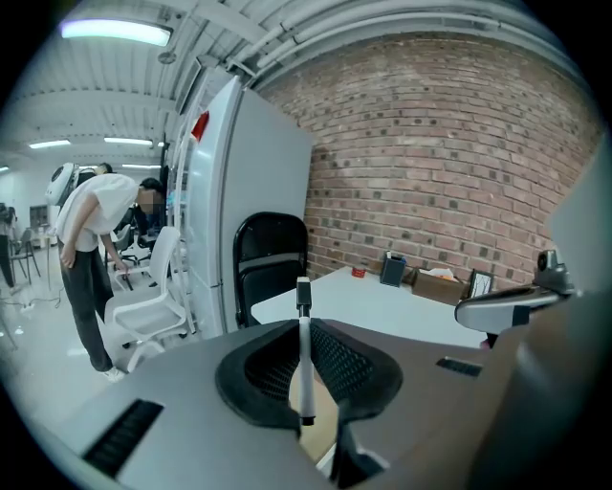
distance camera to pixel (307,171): 79.3 cm
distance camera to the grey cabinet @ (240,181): 49.5 cm
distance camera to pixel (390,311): 39.0 cm
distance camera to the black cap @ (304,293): 13.5 cm
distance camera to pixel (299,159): 72.0 cm
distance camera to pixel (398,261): 54.8 cm
